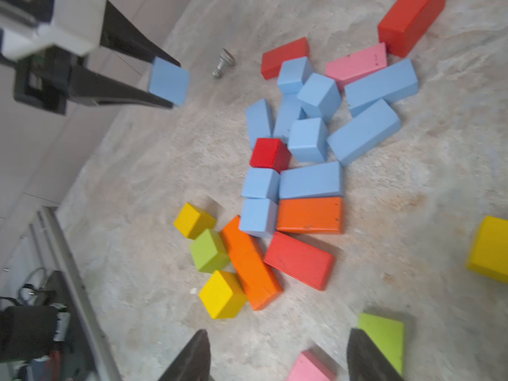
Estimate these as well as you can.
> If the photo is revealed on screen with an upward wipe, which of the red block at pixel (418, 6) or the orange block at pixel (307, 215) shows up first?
the orange block
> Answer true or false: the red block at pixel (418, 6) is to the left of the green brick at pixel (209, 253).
false
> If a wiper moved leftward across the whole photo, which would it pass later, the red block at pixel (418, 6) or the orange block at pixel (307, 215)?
the orange block
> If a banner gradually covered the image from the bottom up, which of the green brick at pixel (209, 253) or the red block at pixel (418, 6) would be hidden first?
the green brick
